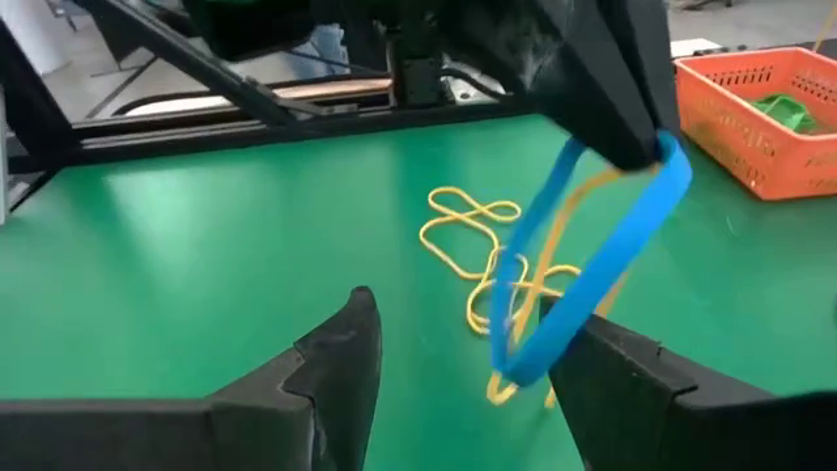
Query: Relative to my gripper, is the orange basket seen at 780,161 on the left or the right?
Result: right
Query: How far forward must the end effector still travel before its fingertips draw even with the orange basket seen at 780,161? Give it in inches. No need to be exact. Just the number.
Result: 7
